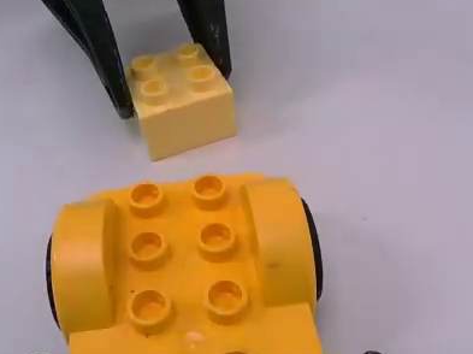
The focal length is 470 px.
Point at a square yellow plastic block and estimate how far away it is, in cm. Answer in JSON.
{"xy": [183, 95], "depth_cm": 15.8}
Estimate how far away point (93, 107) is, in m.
0.193
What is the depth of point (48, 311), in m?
0.132
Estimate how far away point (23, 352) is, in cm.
12.4
